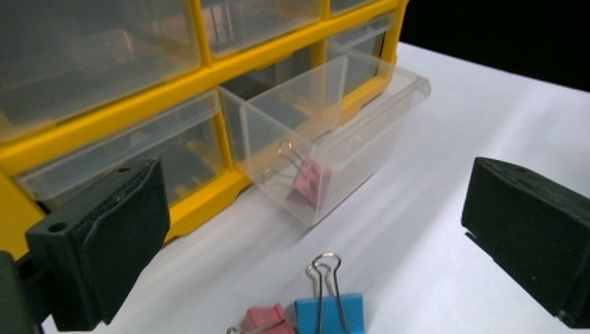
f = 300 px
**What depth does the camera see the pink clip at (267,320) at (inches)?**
It's about 7.2 in away.

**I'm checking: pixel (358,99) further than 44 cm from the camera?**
no

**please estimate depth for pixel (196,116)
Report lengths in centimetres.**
Pixel (196,116) sits about 19.7 cm away.

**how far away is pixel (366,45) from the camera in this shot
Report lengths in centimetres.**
Roughly 32.9 cm from the viewpoint.

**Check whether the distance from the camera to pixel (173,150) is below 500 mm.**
yes

